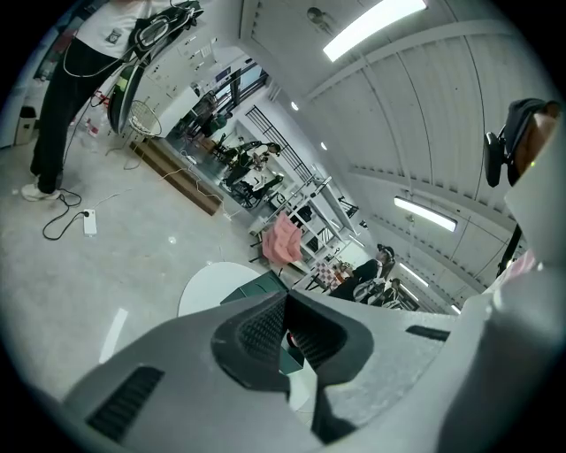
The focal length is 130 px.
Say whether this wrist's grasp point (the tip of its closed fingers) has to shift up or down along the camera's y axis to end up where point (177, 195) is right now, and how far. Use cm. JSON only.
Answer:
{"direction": "up", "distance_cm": 49.1}

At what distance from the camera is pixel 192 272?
1.027 m

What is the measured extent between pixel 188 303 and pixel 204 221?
1835 mm

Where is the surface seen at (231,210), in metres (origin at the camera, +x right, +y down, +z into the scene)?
(-1.113, -0.313, 2.676)

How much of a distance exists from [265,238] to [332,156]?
8.361 ft

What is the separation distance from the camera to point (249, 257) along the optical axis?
2108 millimetres

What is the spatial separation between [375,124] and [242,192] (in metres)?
3.008

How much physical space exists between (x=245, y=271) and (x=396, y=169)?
2.917 m

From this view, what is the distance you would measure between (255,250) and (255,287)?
214.5 centimetres

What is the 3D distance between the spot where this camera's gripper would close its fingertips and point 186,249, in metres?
1.457

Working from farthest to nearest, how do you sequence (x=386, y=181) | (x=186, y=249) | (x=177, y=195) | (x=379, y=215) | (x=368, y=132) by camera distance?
(x=379, y=215), (x=386, y=181), (x=368, y=132), (x=177, y=195), (x=186, y=249)

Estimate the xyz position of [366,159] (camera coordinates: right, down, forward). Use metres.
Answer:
(1.773, -1.418, 2.467)

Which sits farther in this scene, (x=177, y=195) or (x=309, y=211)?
(x=309, y=211)

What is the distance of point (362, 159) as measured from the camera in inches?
102.08

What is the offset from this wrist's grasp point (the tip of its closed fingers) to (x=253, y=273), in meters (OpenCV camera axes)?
(-0.144, 0.159, 0.446)

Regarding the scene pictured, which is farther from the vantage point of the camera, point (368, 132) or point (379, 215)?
point (379, 215)

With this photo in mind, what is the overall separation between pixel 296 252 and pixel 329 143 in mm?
2602

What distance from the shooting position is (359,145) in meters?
2.315

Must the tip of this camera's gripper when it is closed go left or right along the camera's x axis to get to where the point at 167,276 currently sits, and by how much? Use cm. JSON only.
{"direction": "left", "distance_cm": 90.2}

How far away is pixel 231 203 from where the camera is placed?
106.46 inches

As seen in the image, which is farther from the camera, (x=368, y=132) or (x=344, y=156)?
(x=344, y=156)

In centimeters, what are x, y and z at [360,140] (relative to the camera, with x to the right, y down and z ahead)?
(148.9, -167.1, 216.8)

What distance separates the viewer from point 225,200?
2.644 meters

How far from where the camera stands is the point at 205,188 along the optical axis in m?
2.187

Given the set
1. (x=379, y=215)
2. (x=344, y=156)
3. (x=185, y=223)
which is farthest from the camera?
(x=379, y=215)

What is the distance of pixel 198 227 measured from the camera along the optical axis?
1.575 meters

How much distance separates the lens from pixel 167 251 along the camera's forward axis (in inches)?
37.21
